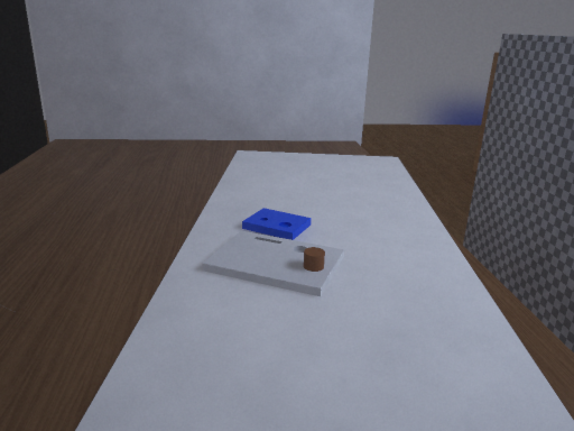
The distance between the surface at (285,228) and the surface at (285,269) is 0.096 meters.
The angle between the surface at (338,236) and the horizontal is 0°.
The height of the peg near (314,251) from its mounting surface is 0.016 meters.
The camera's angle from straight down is 68°.
